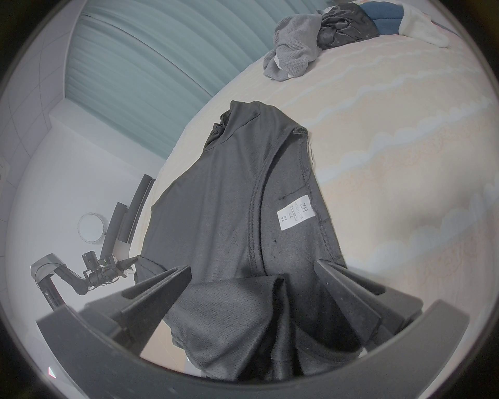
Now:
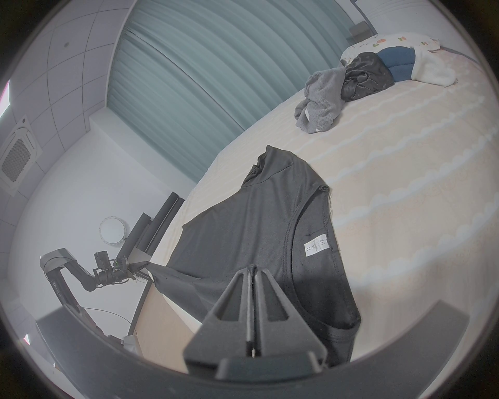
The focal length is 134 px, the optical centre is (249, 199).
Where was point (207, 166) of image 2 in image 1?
[177, 141]
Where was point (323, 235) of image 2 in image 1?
[305, 197]
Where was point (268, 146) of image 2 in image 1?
[232, 102]
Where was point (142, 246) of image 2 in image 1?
[123, 237]
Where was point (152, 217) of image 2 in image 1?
[128, 205]
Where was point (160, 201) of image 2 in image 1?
[134, 186]
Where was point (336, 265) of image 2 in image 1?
[328, 242]
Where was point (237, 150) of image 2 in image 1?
[203, 116]
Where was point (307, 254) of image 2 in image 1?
[283, 227]
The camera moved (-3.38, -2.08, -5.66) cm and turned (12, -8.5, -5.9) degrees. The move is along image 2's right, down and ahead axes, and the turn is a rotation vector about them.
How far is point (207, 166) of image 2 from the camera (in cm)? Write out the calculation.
In image 1: (177, 141)
Lens distortion: too large to triangulate
Depth ≈ 229.6 cm
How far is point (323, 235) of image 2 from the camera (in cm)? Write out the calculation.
In image 1: (305, 197)
Lens distortion: too large to triangulate
Depth ≈ 15.1 cm
